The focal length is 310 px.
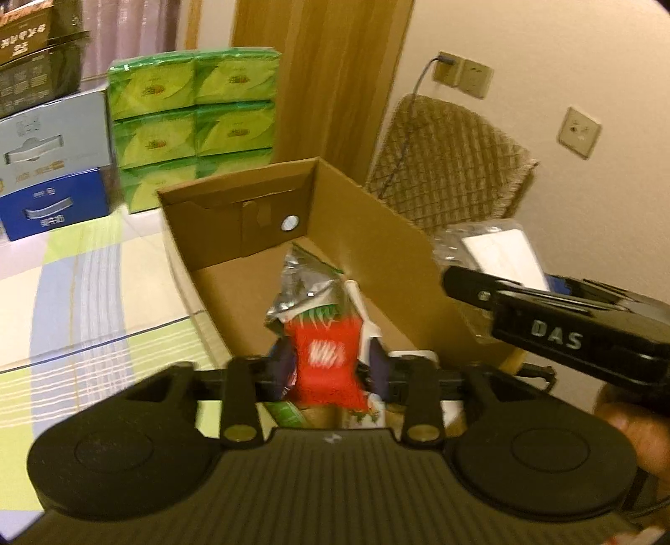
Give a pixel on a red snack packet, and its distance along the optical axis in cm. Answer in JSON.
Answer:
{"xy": [325, 356], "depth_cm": 14.1}

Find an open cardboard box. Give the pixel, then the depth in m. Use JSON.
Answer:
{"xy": [369, 234], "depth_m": 0.362}

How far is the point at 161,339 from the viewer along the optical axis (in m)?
0.30

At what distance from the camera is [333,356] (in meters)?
0.14

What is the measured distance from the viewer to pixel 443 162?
0.71 meters

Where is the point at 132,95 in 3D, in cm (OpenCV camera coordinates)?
(-28.1, -24.2, 32.2)

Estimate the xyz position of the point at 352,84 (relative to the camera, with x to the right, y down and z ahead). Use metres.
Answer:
(0.054, -0.502, 0.751)

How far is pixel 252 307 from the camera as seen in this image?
360 millimetres

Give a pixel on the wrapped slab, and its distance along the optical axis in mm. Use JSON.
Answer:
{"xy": [503, 251], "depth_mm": 178}

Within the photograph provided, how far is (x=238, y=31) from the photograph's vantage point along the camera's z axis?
0.50 m

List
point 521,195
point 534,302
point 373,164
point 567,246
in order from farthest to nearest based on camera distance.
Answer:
point 373,164, point 521,195, point 567,246, point 534,302

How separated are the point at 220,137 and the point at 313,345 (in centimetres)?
41.5

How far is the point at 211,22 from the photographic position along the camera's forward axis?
22.99 inches

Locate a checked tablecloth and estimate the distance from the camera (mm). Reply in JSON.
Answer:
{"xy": [76, 293], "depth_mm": 306}

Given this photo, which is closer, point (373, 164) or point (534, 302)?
point (534, 302)

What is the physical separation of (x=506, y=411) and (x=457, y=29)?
34.67 inches

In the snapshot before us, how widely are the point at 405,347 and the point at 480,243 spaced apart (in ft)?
0.68

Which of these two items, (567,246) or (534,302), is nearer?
(534,302)

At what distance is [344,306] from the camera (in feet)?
0.97

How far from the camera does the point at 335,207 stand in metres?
0.40
